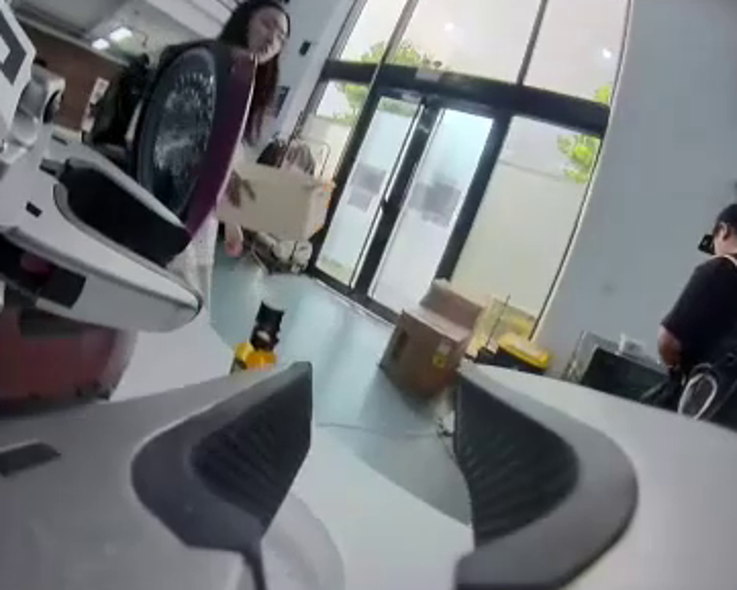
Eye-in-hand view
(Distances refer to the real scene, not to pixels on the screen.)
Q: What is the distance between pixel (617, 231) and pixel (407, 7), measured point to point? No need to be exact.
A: 12ft
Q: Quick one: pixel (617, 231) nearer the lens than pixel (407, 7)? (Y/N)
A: Y
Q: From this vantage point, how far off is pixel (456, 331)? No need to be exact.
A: 7ft
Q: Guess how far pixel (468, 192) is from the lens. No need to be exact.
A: 9ft
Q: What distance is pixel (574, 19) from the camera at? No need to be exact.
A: 6ft
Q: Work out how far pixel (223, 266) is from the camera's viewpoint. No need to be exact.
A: 10ft
